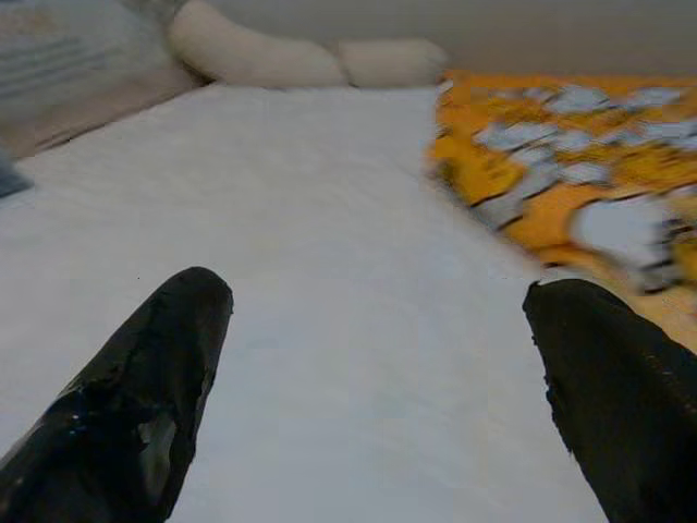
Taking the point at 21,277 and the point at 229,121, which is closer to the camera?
the point at 21,277

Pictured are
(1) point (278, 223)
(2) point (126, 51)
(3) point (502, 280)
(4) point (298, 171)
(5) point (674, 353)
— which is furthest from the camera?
(2) point (126, 51)

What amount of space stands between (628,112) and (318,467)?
93.6cm

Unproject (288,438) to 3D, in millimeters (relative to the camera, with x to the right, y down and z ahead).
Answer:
(-41, 131, 318)

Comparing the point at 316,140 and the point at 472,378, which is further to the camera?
the point at 316,140

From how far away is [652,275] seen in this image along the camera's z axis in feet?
1.29

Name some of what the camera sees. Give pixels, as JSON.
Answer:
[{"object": "cream bolster", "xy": [271, 55]}]

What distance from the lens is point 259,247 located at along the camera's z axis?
1.747 feet

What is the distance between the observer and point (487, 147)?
74.9 cm

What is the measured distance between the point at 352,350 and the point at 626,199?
33.4cm

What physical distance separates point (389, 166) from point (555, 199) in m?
0.30

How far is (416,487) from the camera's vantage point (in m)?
0.28

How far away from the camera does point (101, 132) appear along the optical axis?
0.94 m

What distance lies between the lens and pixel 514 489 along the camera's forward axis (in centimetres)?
27.8

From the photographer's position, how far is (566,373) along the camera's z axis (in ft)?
0.28

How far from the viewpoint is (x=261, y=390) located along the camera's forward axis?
355 mm

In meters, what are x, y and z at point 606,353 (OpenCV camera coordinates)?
(0.045, 0.016, 0.075)

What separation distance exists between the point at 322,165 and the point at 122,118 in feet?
1.93
